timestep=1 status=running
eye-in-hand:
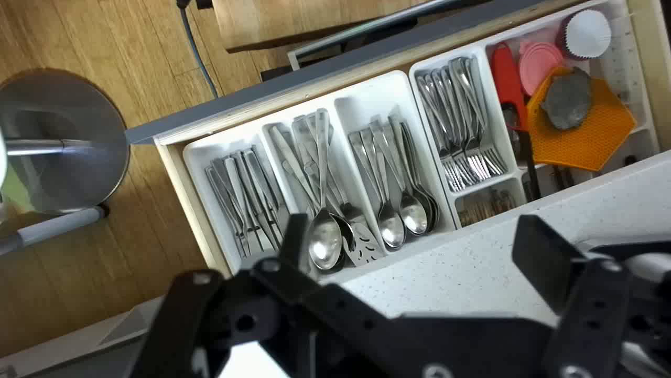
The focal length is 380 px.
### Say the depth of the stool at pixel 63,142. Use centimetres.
That's 119.3 centimeters.

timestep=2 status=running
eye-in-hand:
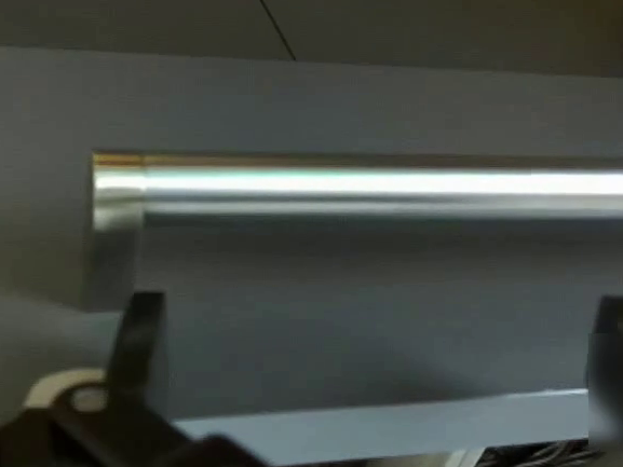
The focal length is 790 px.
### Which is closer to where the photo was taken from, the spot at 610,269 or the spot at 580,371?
Closer: the spot at 580,371

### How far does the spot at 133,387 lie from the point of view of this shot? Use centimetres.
Maybe 12.0 centimeters.

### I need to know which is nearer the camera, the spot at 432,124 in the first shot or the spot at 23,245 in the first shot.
That's the spot at 432,124 in the first shot.

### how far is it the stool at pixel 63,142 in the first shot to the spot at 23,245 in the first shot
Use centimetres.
33.7 centimeters

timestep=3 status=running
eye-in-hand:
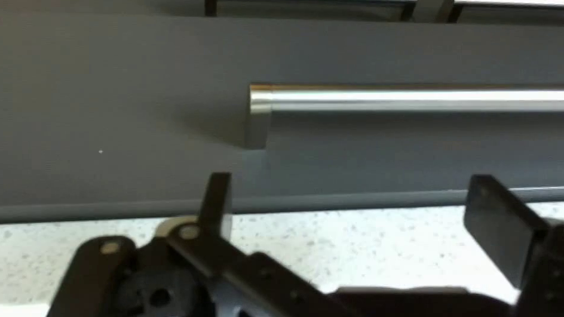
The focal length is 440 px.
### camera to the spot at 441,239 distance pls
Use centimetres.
Approximately 21.7 centimeters.

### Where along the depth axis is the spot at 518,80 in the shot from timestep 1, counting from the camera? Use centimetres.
The spot at 518,80 in the shot from timestep 1 sits about 61.9 centimeters away.

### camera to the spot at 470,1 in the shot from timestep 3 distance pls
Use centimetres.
36.0 centimeters.

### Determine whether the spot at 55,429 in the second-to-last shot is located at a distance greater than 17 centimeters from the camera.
No

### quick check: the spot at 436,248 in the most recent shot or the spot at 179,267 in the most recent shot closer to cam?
The nearer one is the spot at 179,267 in the most recent shot.

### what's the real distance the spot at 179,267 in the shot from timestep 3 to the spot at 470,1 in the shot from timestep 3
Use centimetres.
Estimated: 34.5 centimeters.

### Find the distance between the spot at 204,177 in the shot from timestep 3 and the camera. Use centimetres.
Estimated at 21.7 centimeters.

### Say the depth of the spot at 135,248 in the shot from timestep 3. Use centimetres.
Depth: 10.8 centimeters.

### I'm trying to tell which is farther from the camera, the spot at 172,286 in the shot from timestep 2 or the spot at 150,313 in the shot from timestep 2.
Looks like the spot at 172,286 in the shot from timestep 2.

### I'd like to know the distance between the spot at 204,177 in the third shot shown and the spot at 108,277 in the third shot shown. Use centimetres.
Looks like 12.3 centimeters.

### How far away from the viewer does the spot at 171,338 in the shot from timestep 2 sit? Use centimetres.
Maybe 16.7 centimeters.

